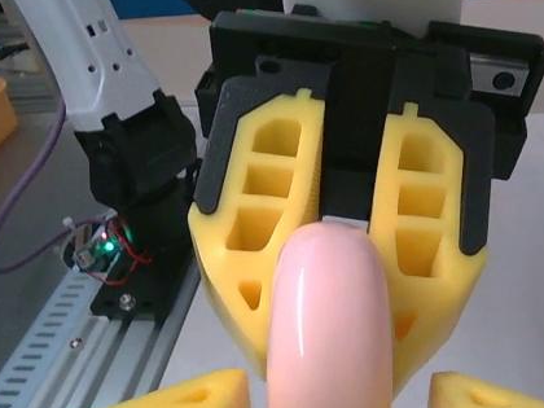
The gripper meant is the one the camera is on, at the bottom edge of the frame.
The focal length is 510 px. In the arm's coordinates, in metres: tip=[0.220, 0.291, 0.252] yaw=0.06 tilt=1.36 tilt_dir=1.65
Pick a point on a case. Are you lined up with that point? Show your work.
Case: at (329, 356)
Spot straight below the gripper: (340, 396)
Gap right in the picture ≈ 0.000 m
Gap up in the picture ≈ -0.006 m (measured parallel to the ground, though from here the point appears above the landing spot)
Picture right, in the arm's axes = (cos(yaw), sin(yaw)) = (cos(0.06), sin(0.06)) = (0.998, 0.060)
Picture up, in the arm's axes = (-sin(yaw), cos(yaw)) = (-0.060, 0.998)
Move = gap right · picture right + gap up · picture up = 0.000 · (0.998, 0.060) + (-0.006) · (-0.060, 0.998) = (0.000, -0.006) m
New position = tip + move = (0.220, 0.291) + (0.000, -0.006) = (0.220, 0.285) m
Distance to move = √(0.000² + (-0.006)²) = 0.006 m
Lined up (within 0.02 m)? 0.006 < 0.02, so yes
